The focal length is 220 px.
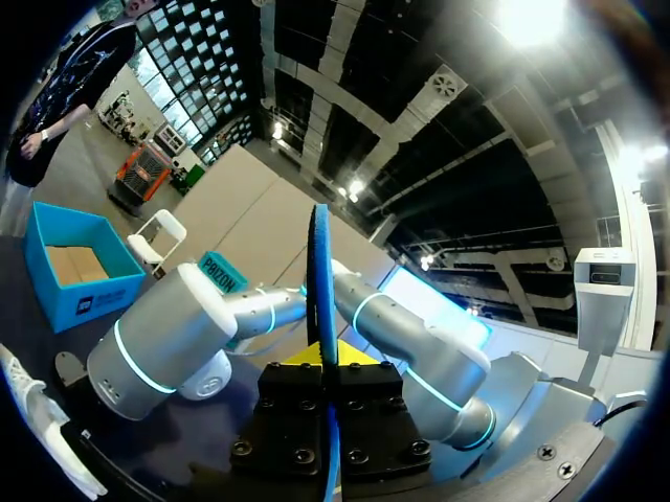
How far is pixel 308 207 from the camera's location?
225.5 cm

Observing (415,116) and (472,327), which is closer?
(472,327)

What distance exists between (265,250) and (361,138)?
235.18 inches

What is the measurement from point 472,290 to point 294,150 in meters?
9.80

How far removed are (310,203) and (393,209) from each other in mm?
6505

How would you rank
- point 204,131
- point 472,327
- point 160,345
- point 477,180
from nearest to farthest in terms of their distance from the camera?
point 160,345, point 472,327, point 477,180, point 204,131

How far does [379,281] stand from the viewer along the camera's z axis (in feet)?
6.79

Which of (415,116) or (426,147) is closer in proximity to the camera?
(415,116)

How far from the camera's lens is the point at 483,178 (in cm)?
465.4

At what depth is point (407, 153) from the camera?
5844 mm

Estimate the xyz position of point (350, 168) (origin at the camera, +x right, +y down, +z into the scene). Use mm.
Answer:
(647, -3312, 7920)

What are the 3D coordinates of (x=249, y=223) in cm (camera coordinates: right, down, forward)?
(-85.1, -33.7, 213.2)

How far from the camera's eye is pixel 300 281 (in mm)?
2059

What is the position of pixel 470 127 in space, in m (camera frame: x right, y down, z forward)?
(3.309, -3.115, 3.892)

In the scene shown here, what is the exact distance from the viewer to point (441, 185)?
5.87 metres

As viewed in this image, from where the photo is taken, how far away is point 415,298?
1.76 metres

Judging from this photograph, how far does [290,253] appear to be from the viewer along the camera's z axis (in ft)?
6.94

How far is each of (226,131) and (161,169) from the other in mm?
6634

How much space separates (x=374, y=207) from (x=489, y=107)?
6049 mm

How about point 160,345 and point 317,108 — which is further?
point 317,108

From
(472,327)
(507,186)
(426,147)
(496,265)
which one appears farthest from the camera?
(496,265)

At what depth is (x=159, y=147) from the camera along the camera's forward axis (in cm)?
223.0

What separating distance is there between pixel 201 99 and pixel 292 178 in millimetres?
5371
